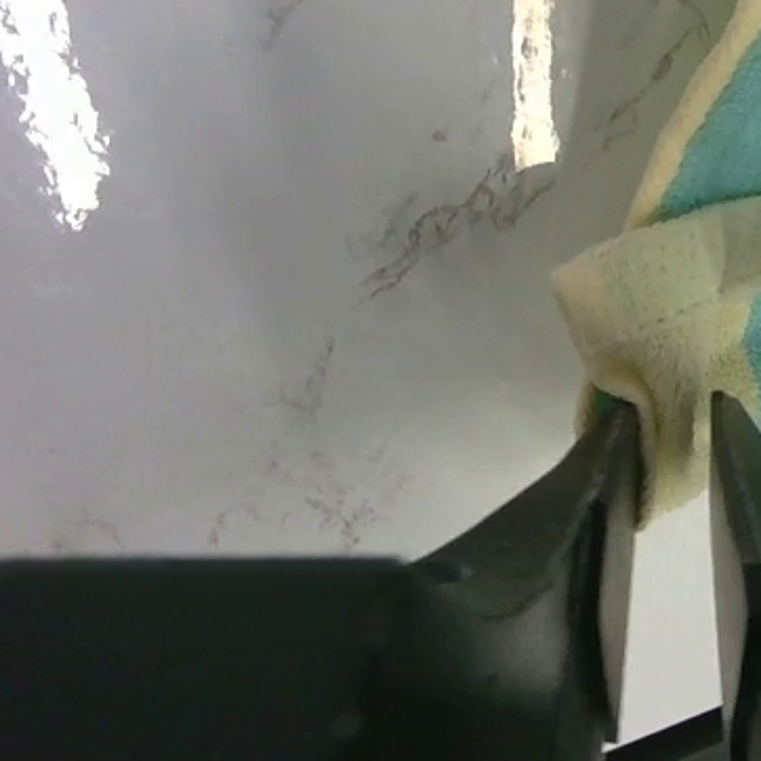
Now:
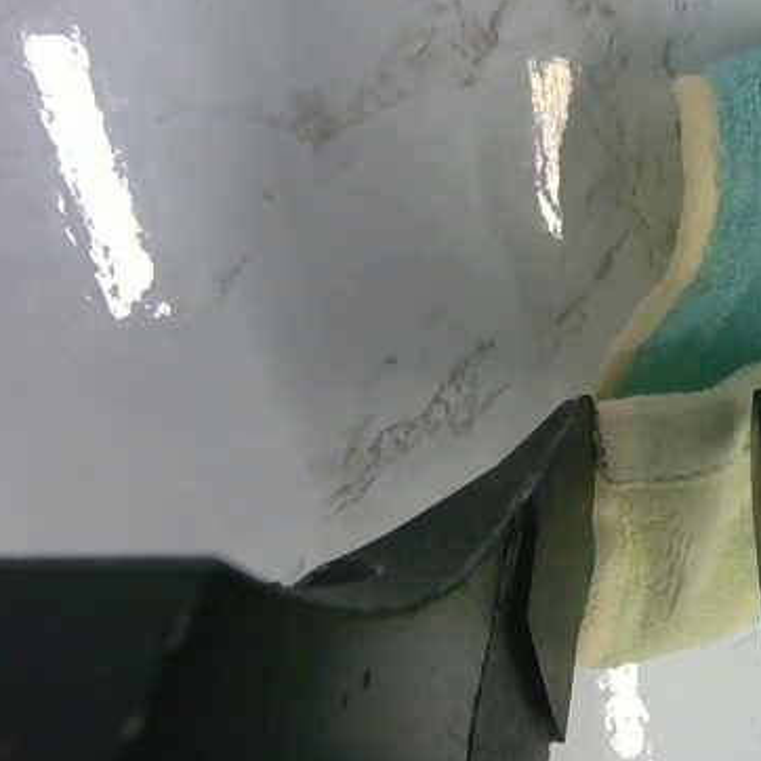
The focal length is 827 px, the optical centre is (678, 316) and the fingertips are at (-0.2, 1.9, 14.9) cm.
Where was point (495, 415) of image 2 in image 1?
[538, 212]
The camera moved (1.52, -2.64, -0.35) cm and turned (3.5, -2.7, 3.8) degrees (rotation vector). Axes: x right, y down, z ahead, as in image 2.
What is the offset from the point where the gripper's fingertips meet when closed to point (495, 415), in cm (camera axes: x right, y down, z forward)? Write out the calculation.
Match in image 1: (538, 212)
Lens distortion: small
With the camera's turn undone = (538, 212) rotated by (-3.5, 2.7, -3.8) degrees = (574, 272)
Shift in y = 272 - 415 = -143 px
Pixels from centre = 272 - 316 = -44 px
Depth = (focal length * move down - pixels from centre * move ahead) / shift = (827 * (-2.64) - (-44) * (-0.35)) / (-143) = (-2183.28 - 15.4) / (-143) = -2198.68 / (-143) = 15.4 cm
Right of the camera = (x - centre x) * depth / focal length = (495 - 678) * 15.4 / 827 = -3.4 cm
Down from the camera = (y - centre y) * depth / focal length = (415 - 316) * 15.4 / 827 = 1.8 cm
Offset = (right, down, depth) - fingertips = (-3.4, 1.8, 15.4) - (-0.2, 1.9, 14.9) = (-3.2, -0.1, 0.5) cm
Between the fingers? maybe
